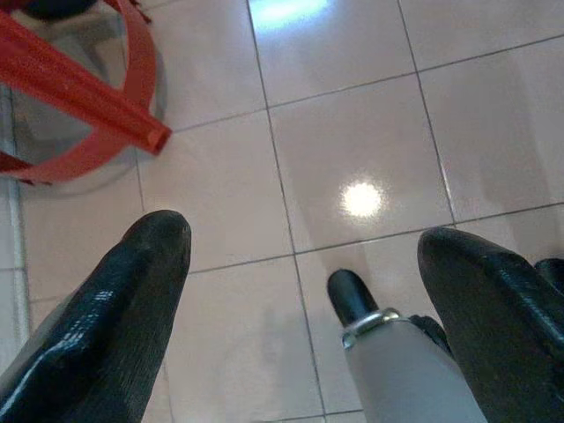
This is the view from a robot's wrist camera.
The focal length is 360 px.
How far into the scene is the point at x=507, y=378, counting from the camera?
2.7 in
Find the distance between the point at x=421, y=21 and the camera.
26.6 in
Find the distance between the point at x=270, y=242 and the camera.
27.3 in
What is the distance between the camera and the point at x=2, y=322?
27.8 in
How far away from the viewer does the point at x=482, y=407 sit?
3.0 in
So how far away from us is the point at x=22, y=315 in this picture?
29.1 in
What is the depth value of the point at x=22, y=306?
29.3 in
